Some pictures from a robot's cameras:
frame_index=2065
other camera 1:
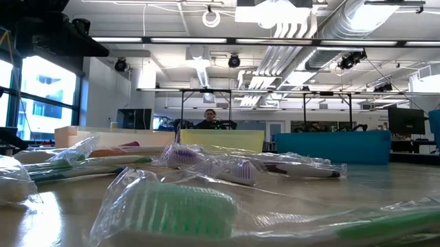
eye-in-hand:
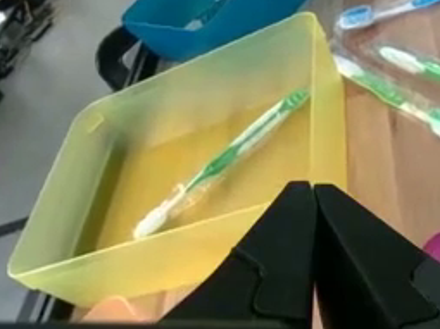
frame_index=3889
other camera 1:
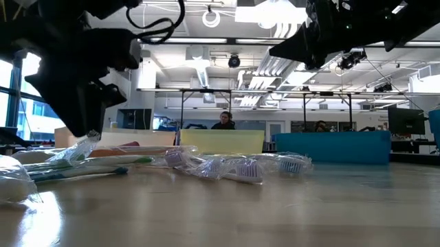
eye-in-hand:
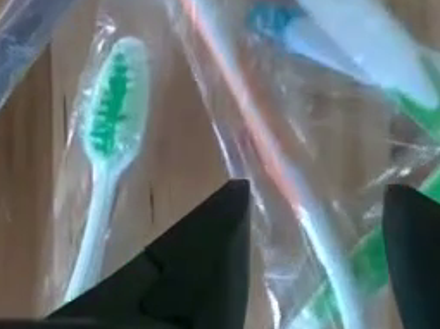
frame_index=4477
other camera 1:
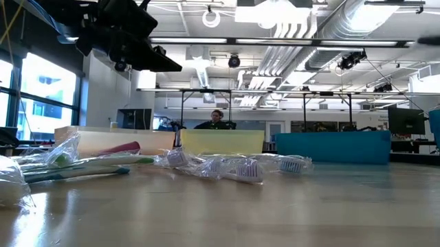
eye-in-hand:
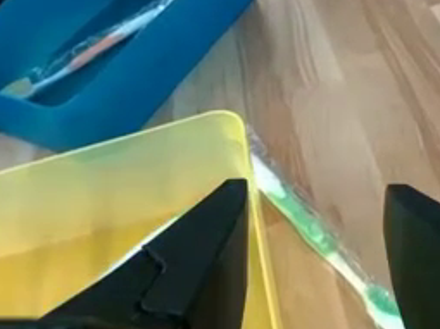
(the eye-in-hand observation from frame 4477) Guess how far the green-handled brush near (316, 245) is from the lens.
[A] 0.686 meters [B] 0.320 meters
[B]

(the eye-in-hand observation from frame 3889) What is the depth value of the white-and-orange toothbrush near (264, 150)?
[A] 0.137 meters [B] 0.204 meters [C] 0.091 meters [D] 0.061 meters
[A]

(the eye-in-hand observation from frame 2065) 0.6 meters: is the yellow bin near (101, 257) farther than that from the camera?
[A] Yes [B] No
[B]

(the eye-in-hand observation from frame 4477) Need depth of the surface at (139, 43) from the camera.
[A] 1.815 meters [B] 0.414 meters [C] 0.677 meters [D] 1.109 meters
[B]

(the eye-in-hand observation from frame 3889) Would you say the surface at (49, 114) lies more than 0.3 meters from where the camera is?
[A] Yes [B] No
[B]

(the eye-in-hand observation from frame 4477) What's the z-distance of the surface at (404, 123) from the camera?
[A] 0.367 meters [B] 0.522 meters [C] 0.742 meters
[A]

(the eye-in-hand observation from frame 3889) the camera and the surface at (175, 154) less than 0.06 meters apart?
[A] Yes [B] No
[B]

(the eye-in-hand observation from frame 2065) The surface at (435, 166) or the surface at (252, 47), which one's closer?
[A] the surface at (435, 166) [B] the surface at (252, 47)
[A]

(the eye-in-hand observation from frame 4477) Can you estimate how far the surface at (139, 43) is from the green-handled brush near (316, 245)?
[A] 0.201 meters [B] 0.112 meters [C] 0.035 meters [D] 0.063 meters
[A]

